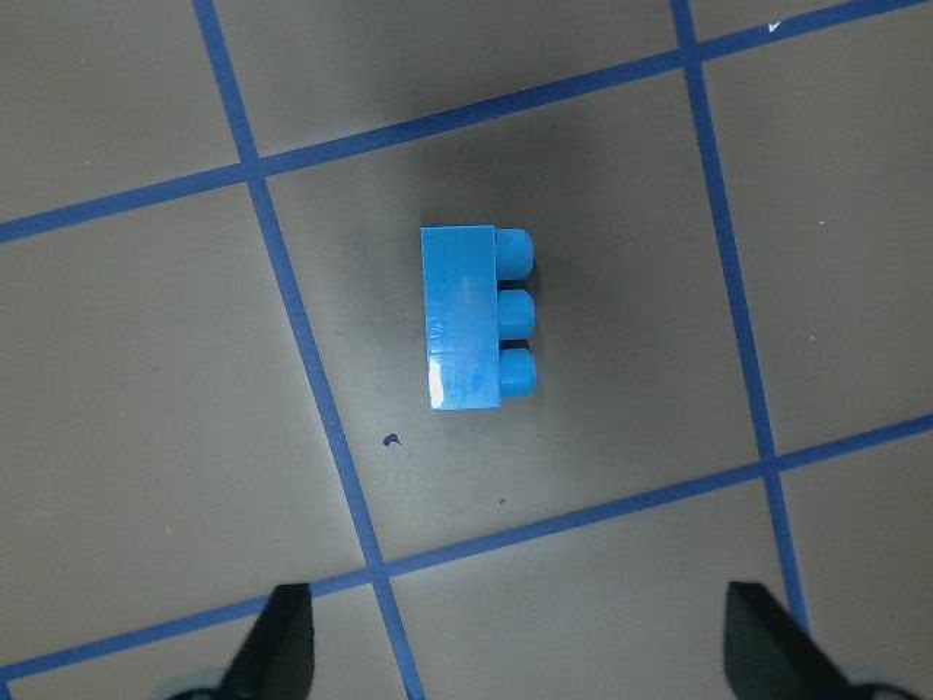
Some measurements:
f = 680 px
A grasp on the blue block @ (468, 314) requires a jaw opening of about 6 centimetres.
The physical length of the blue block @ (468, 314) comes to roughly 9 centimetres.
